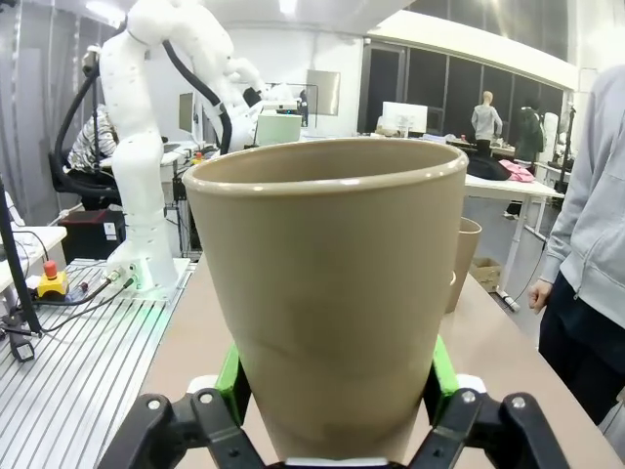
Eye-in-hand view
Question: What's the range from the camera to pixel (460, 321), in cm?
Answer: Depth: 58 cm.

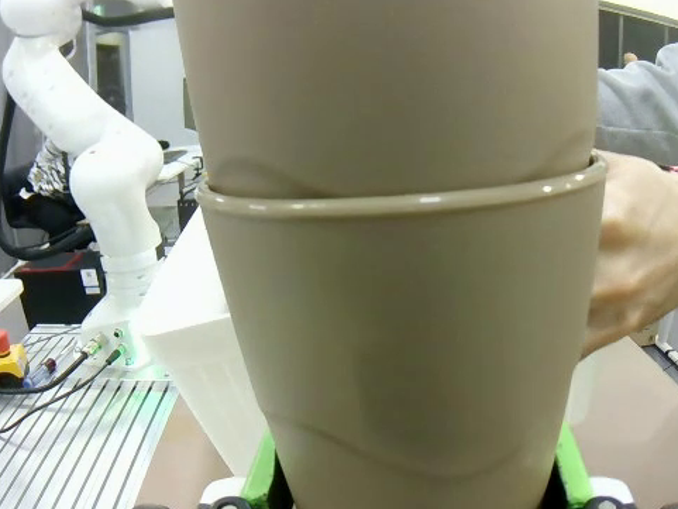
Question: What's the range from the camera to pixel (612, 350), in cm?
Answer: Depth: 61 cm.

